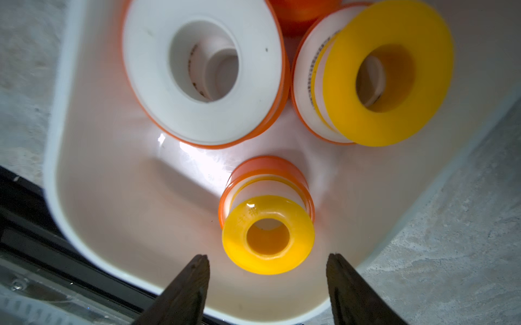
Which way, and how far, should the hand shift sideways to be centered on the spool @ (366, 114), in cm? right by 4.9 centimeters
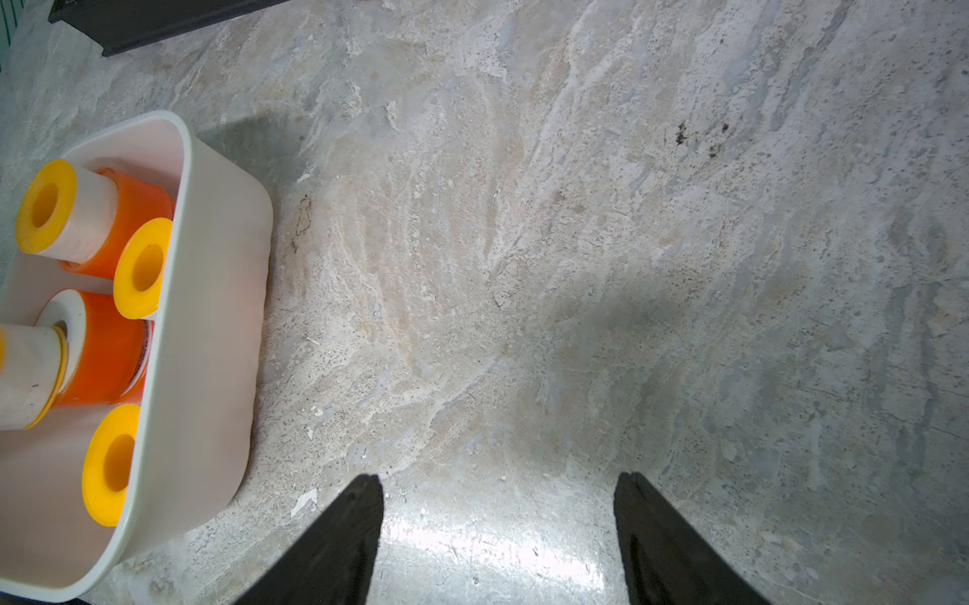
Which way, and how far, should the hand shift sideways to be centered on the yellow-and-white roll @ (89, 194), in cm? left by 24.6 centimeters
